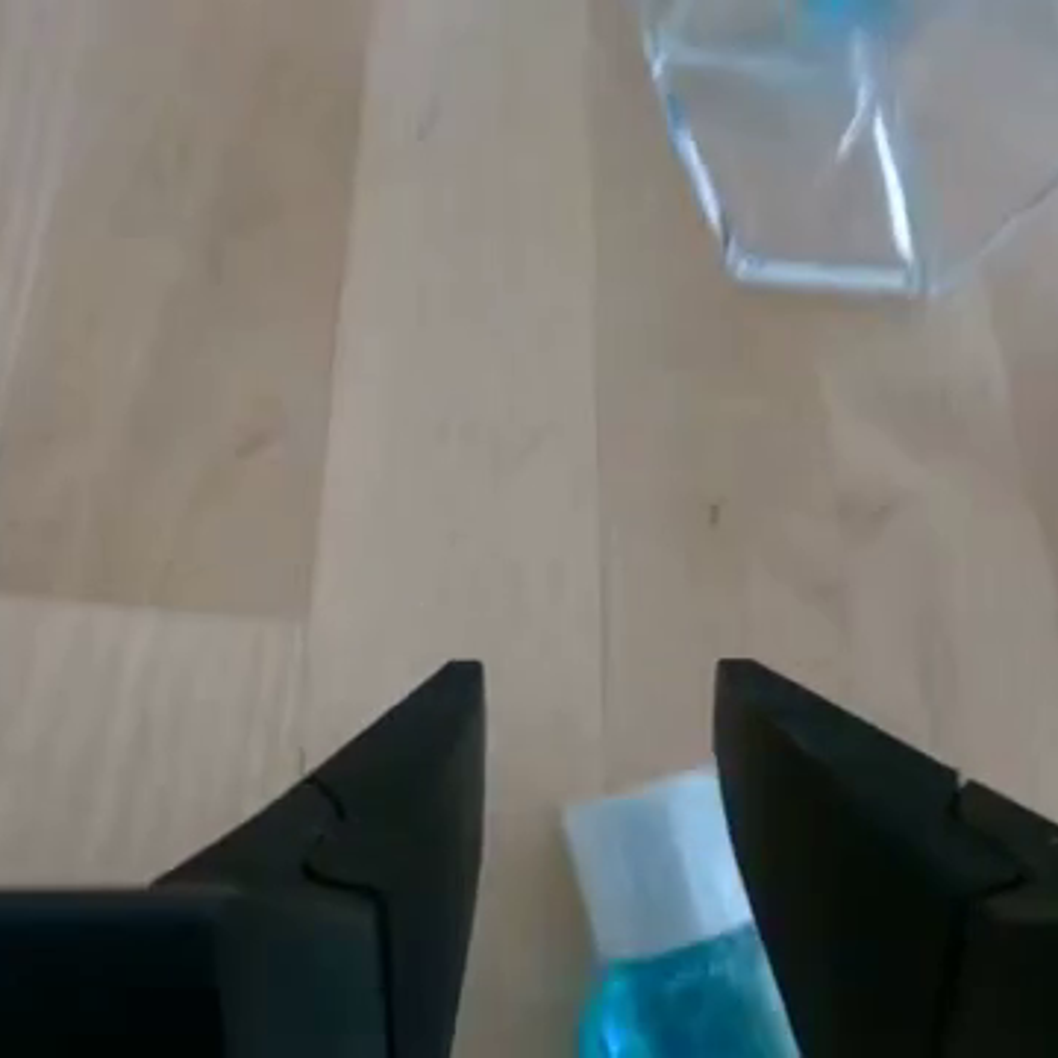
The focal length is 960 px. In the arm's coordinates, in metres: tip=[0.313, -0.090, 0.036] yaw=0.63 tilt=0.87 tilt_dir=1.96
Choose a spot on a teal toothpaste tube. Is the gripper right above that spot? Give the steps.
Teal toothpaste tube: pixel (656, 894)
Spot straight below the gripper: (505, 772)
Error right in the image ~ 0.016 m
Error up in the image ~ -0.018 m
Image right, in the arm's axes = (cos(yaw), sin(yaw)) = (cos(0.63), sin(0.63)) = (0.808, 0.589)
Image up, in the arm's axes = (-sin(yaw), cos(yaw)) = (-0.589, 0.808)
Move = error right * image right + error up * image up = 0.016 * (0.808, 0.589) + (-0.018) * (-0.589, 0.808) = (0.024, -0.005) m
New position = tip + move = (0.313, -0.090) + (0.024, -0.005) = (0.337, -0.095) m
Distance to move = sqrt(0.024**2 + (-0.005)**2) = 0.025 m
Lined up (within 0.02 m)? 0.025 >= 0.02, so no
